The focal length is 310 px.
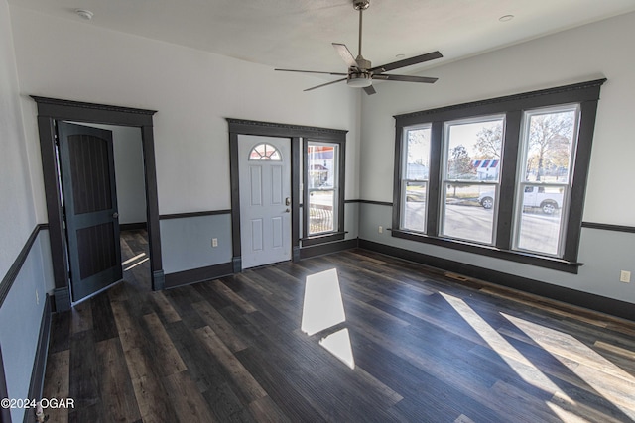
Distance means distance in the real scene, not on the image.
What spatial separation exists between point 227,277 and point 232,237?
583 millimetres

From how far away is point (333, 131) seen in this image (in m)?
5.45

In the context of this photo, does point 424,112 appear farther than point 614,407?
Yes

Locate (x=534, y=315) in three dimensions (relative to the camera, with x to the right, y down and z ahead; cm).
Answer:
(230, 111, 330)

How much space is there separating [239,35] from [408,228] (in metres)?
3.78

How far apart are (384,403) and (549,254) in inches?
117

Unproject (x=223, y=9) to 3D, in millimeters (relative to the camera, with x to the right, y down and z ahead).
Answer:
(-886, -1913, 2934)

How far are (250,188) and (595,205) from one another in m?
4.21

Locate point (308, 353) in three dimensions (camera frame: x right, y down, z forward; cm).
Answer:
(-8, 121, 264)

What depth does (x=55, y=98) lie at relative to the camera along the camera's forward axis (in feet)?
10.4

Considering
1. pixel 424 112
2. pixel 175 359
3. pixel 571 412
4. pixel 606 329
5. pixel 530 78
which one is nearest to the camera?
pixel 571 412

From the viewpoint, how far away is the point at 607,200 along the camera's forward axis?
3.25m

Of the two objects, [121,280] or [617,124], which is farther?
[121,280]

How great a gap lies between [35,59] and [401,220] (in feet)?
16.7

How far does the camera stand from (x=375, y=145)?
18.5 ft

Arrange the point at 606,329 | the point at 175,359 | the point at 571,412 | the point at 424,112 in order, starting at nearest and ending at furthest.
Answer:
the point at 571,412 < the point at 175,359 < the point at 606,329 < the point at 424,112

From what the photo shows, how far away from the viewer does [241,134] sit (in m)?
4.45

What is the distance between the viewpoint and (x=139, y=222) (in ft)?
25.6

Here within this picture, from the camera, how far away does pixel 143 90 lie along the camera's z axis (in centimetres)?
366

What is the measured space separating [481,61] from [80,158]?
512 centimetres

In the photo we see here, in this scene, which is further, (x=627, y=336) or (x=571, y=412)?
(x=627, y=336)

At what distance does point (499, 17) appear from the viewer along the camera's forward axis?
3.09 meters

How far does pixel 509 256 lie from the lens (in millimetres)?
3998
